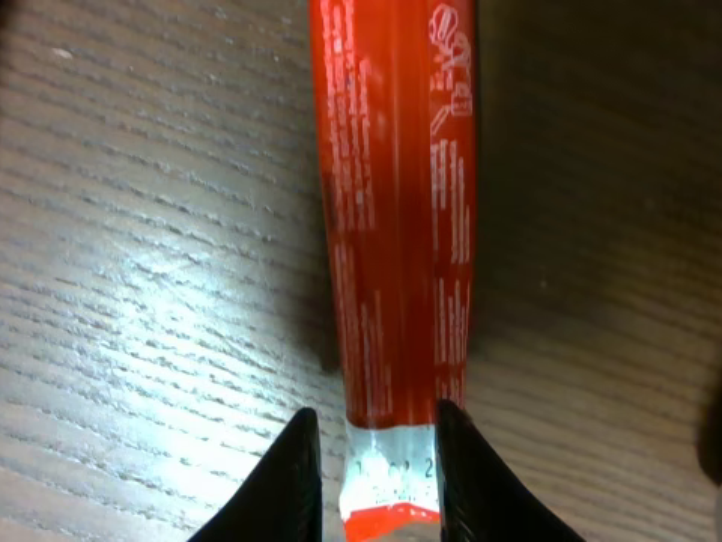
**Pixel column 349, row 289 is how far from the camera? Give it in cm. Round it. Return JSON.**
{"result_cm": 9}

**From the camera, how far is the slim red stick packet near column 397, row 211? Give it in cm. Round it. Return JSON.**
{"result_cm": 9}

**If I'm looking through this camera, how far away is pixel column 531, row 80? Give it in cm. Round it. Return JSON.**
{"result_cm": 10}

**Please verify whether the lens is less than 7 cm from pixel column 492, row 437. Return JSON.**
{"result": false}

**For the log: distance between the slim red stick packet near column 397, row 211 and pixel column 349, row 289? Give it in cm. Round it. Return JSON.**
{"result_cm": 2}

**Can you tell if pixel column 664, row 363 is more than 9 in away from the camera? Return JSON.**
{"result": false}

